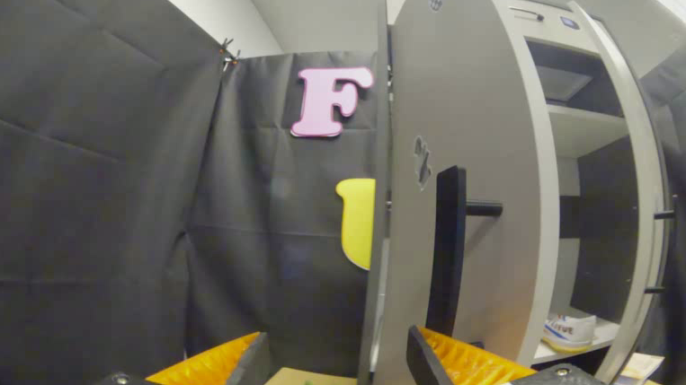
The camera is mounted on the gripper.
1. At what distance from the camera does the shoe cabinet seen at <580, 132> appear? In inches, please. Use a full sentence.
The scene depth at the shoe cabinet seen at <580, 132> is 16.9 inches.
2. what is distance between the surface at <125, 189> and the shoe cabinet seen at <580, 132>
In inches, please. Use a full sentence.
The actual distance between the surface at <125, 189> and the shoe cabinet seen at <580, 132> is close to 46.1 inches.
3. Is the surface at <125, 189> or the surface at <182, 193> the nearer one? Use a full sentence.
Of the surface at <125, 189> and the surface at <182, 193>, the one in front from the camera's view is the surface at <125, 189>.
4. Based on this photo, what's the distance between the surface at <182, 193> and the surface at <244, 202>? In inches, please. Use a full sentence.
The real-world distance between the surface at <182, 193> and the surface at <244, 202> is approximately 9.6 inches.
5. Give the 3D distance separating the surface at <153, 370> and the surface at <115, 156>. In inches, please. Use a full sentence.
A straight line from the surface at <153, 370> to the surface at <115, 156> would be 31.7 inches long.
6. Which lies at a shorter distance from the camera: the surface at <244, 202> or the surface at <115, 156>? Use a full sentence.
Depth-wise, of the surface at <244, 202> and the surface at <115, 156>, the nearer is the surface at <115, 156>.
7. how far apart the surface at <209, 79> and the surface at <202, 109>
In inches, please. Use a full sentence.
Taking depth into account, the surface at <209, 79> and the surface at <202, 109> are 6.8 inches apart.
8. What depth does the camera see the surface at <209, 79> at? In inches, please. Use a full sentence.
From the lens, the surface at <209, 79> is about 41.9 inches away.
